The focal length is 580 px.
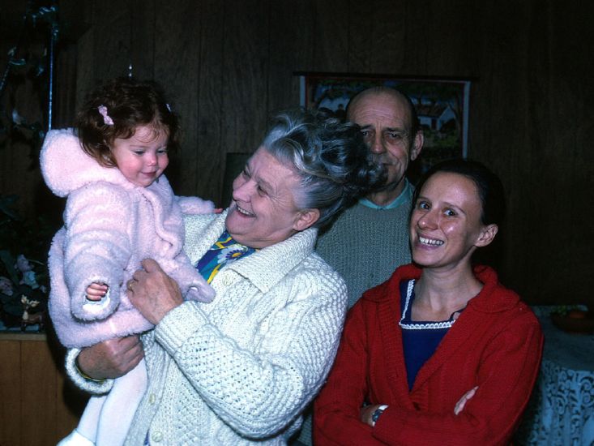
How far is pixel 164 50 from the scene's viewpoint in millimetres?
3508

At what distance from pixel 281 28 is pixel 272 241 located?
2.28 metres

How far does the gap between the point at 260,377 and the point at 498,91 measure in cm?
321

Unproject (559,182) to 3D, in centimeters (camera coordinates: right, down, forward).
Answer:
(182, -28, 404)

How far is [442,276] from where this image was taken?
1.74m

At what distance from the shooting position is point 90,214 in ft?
4.75

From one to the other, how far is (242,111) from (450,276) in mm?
2227

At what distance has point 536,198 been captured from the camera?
4016 mm

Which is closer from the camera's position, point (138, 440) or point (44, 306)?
point (138, 440)

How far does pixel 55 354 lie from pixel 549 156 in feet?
10.9

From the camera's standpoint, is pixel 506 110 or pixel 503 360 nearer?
pixel 503 360

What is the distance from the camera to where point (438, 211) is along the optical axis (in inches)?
67.8

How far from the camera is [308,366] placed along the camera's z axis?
1.41 meters

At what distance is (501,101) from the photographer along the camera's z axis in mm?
3914

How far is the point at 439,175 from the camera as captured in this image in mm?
1757

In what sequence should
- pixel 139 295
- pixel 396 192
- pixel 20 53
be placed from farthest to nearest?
1. pixel 20 53
2. pixel 396 192
3. pixel 139 295

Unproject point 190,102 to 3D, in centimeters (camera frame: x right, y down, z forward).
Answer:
(-65, -73, 356)

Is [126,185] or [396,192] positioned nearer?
[126,185]

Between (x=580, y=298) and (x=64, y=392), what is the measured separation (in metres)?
3.40

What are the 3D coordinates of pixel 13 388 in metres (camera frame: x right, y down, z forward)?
(-1.25, 0.73, 2.58)

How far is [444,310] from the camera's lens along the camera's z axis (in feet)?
5.61

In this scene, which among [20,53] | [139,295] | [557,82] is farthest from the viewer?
[557,82]

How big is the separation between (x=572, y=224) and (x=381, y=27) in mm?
1892
